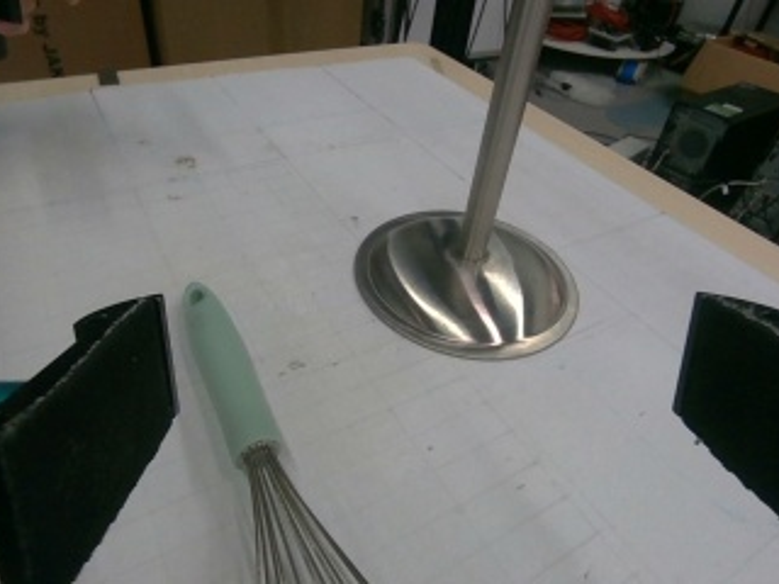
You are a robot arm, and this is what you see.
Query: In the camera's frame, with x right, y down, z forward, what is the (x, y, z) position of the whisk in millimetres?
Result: -26, 105, 210
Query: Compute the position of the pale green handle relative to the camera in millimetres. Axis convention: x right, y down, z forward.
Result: -76, 23, 264
